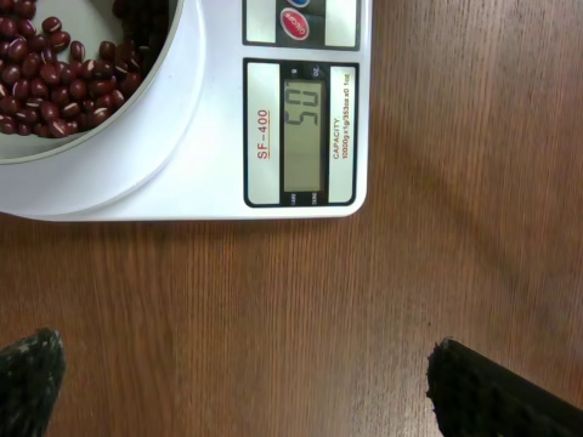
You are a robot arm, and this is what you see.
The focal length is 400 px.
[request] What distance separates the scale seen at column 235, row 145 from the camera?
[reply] It's about 183mm away.
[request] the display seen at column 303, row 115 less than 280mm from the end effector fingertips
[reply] yep
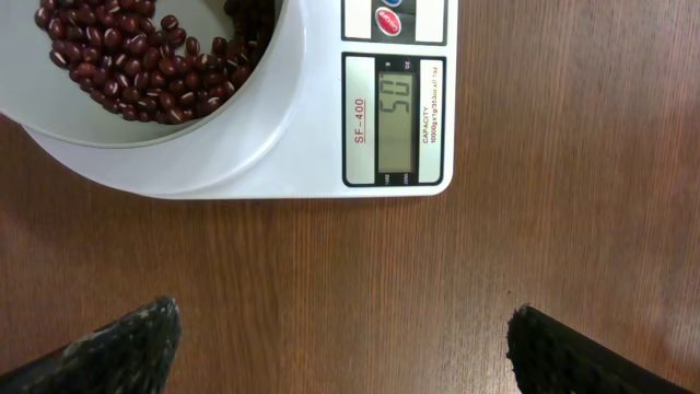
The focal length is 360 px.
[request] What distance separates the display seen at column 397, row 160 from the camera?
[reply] It's about 191mm away.
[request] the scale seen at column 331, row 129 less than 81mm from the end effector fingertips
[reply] nope
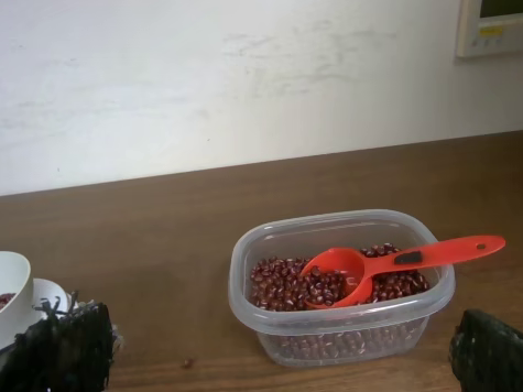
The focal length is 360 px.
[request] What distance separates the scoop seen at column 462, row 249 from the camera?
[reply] It's about 250mm away.
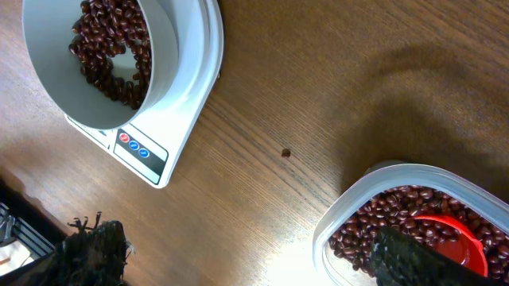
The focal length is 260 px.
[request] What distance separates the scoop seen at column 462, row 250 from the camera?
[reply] It's about 176mm away.
